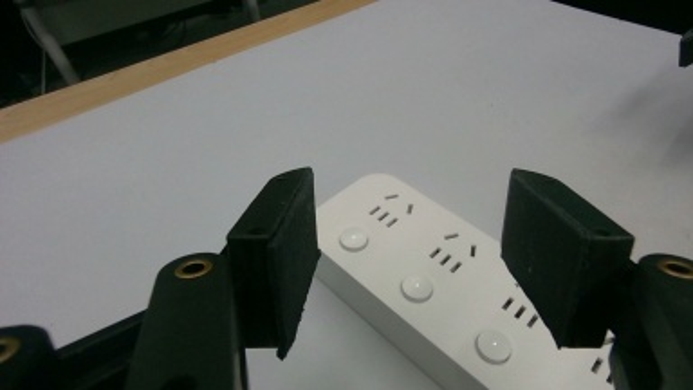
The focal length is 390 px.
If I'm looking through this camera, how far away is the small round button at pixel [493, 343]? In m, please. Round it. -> 0.17
